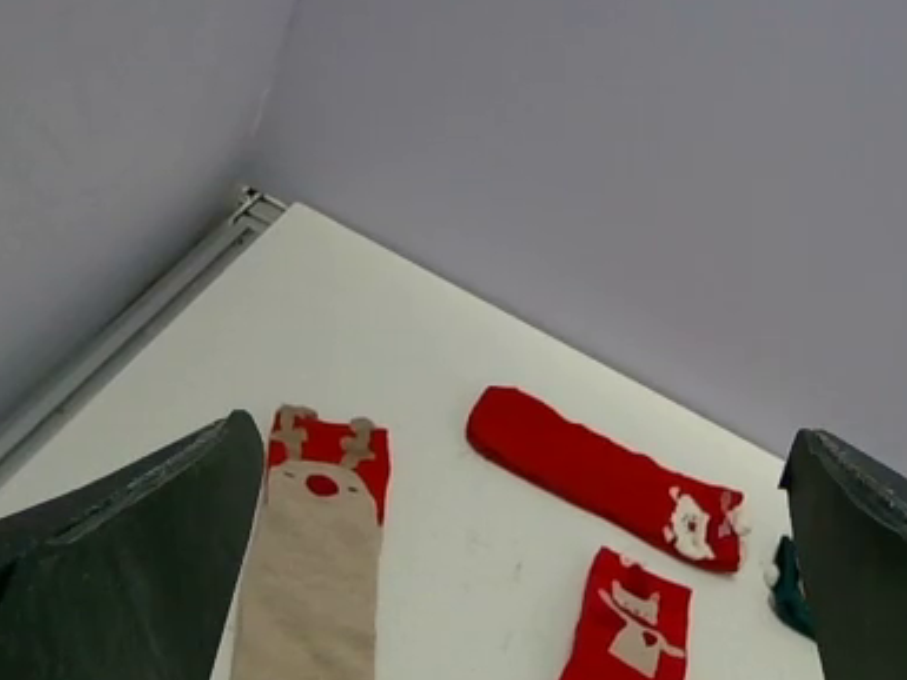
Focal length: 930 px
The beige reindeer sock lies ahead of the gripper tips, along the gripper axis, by 4.2 inches.
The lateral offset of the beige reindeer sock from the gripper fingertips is 5.4 inches left.
